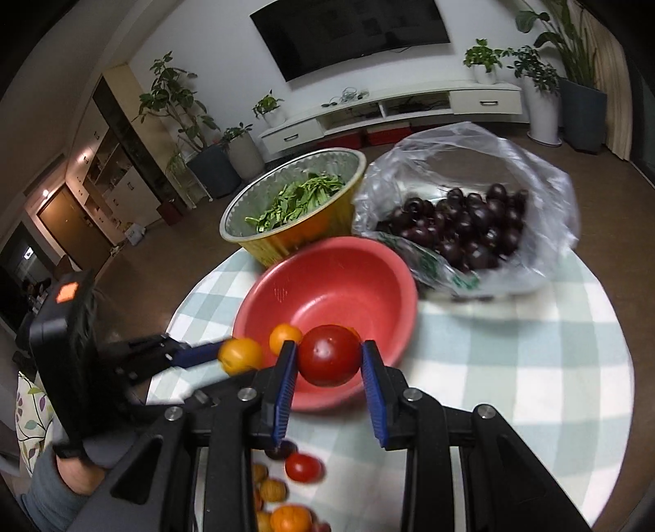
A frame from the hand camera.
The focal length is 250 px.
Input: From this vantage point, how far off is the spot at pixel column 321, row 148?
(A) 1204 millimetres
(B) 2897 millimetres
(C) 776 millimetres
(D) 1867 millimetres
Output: D
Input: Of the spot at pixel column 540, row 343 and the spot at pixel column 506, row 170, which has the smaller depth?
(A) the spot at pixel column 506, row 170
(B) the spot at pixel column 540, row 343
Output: B
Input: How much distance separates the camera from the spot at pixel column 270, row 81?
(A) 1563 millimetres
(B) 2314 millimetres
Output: A
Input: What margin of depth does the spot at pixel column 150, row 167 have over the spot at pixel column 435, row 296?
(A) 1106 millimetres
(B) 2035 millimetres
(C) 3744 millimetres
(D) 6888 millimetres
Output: B
